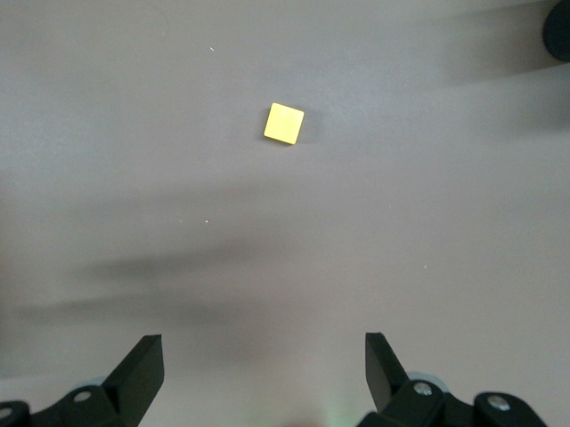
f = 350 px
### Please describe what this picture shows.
The picture shows a small yellow block on a plain grey surface, with two black gripper fingers at the bottom edge and part of a dark rounded object at the upper right.

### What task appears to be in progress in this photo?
The gripper appears to be positioned to approach and possibly pick up the small yellow block.

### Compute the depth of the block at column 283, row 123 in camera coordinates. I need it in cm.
51.3

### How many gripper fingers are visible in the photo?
Two gripper fingers are visible.

